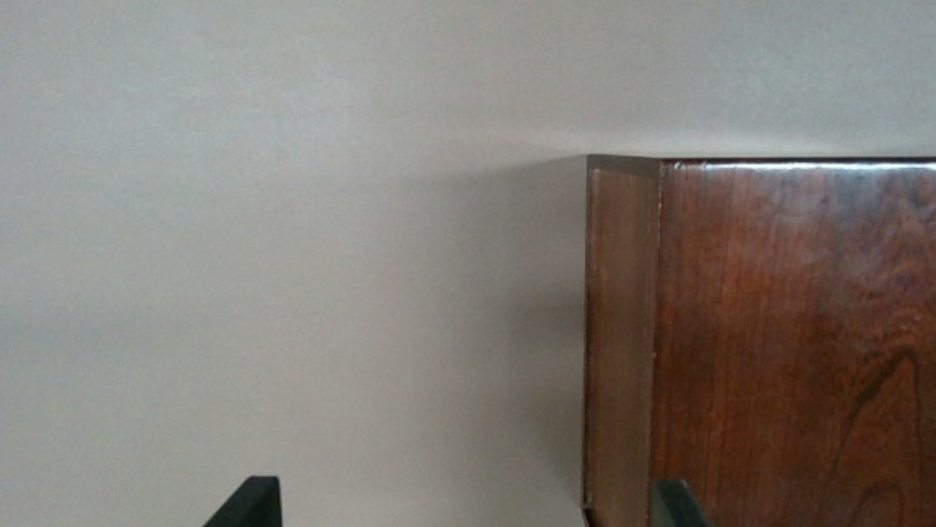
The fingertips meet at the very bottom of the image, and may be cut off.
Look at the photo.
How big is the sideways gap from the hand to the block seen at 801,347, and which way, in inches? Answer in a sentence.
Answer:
Laterally, the block seen at 801,347 lies away from the gripper tips by 7.4 in right.
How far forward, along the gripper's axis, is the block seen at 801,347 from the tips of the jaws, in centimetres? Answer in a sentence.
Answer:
The axial distance from the jaws to the block seen at 801,347 is 21.6 cm.
